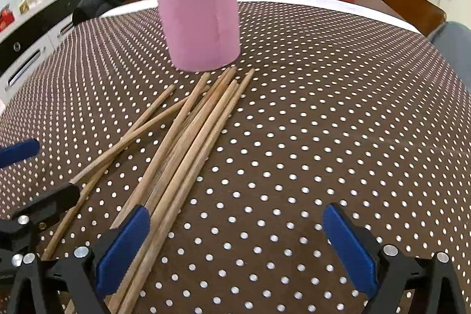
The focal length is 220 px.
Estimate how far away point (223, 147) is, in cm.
15.5
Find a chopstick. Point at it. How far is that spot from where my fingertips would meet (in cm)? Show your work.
Where the fingertips would meet: pixel (237, 204), depth: about 12.9 cm
Chopstick: pixel (173, 198), depth: about 12.9 cm
Forward = object depth - fingertip depth = 12.9 - 12.9 = 0.0 cm
Right of the fingertips: about -4.0 cm
Down from the fingertips: about -0.3 cm
Straight-line distance = sqrt(forward^2 + right^2 + down^2) = sqrt(0.0^2 + (-4.0)^2 + (-0.3)^2) = 4.0 cm
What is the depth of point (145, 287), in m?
0.098
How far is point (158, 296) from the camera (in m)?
0.095
